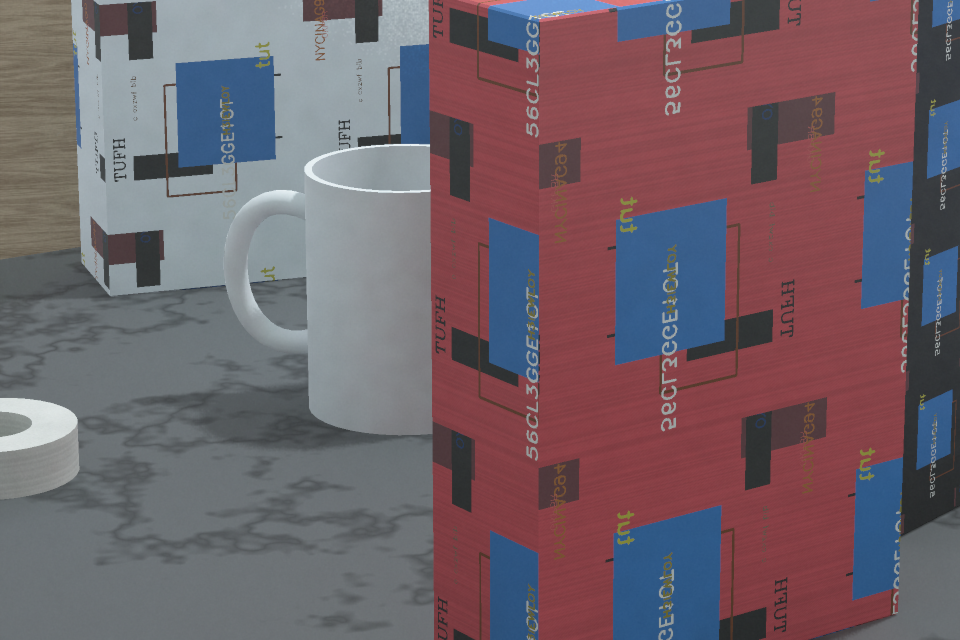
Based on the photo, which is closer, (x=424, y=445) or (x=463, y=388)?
(x=463, y=388)

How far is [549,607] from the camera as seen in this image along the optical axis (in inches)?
41.63

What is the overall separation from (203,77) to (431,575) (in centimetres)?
39.5

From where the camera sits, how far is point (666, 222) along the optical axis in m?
1.049

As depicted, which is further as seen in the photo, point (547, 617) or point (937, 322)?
point (937, 322)

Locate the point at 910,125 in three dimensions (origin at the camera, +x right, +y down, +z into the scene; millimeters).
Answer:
(141, -64, 1102)

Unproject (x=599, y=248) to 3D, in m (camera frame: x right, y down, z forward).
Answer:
(0.037, -0.022, 1.035)

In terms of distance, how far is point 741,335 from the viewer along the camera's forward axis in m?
1.079

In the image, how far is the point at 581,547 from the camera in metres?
1.060

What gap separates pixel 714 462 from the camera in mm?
1085

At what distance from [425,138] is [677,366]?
1.667 ft

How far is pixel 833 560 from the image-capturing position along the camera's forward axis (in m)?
1.128

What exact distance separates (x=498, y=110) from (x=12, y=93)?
3256mm

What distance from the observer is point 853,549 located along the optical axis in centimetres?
113.2

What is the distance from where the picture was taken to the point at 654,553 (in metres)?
1.079

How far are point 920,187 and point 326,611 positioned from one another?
258 mm

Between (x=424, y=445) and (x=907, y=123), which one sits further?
(x=424, y=445)
